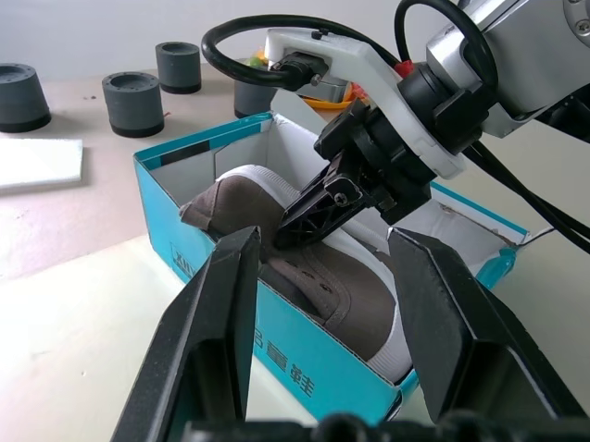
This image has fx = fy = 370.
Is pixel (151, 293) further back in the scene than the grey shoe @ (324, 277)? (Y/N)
Y
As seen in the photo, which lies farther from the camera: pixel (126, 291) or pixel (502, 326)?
pixel (126, 291)
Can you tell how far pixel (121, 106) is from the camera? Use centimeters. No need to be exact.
43
